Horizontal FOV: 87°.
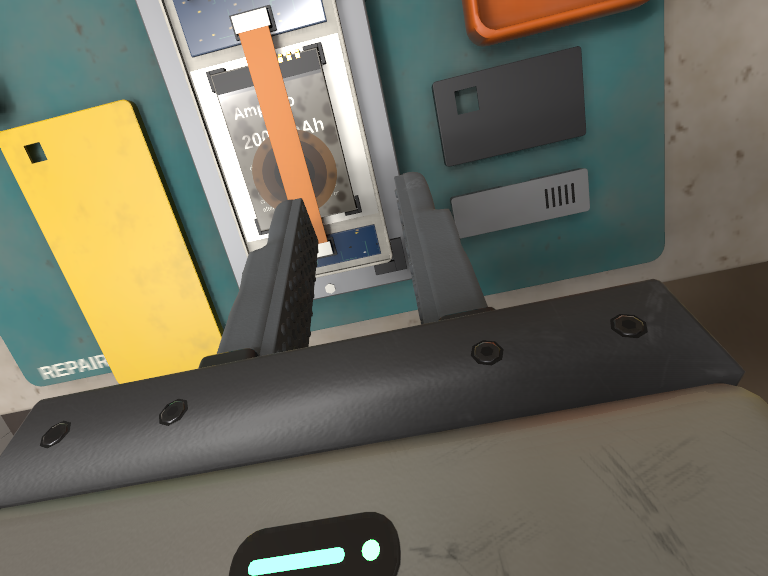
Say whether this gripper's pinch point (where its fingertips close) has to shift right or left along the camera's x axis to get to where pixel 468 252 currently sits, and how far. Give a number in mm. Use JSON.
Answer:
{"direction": "right", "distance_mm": 53}

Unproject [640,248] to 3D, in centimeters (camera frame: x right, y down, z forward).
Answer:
(12.7, -2.0, 20.0)

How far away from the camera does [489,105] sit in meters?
0.174

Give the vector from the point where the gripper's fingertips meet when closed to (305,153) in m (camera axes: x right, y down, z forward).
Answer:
(-0.022, -0.028, 0.020)

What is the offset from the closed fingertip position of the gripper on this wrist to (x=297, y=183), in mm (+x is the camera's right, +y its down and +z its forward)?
(-26, -16, 23)

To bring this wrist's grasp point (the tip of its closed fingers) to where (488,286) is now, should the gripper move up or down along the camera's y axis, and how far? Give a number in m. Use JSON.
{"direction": "down", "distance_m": 0.028}

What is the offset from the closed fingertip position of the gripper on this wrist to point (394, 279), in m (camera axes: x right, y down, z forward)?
(0.016, 0.025, 0.044)

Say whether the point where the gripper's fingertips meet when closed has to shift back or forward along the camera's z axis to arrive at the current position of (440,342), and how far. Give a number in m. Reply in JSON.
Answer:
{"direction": "back", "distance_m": 0.086}

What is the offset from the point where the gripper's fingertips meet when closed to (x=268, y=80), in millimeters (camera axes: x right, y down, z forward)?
(-35, -54, 10)

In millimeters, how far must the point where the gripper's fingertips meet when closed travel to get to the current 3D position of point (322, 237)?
35

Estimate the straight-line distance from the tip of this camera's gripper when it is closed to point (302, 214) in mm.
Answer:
20

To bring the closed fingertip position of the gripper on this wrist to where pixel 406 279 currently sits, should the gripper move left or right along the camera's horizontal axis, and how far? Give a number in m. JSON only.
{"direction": "right", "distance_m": 0.022}

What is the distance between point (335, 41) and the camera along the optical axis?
0.160 meters

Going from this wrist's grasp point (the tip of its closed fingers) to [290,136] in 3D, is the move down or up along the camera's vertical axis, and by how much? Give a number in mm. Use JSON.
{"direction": "up", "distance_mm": 34}

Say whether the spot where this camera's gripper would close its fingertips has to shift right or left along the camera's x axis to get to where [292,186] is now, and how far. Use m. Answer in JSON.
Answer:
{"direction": "left", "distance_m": 0.028}

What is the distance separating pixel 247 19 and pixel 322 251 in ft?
0.307

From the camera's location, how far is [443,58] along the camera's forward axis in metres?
0.174

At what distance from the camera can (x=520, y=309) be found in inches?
2.58
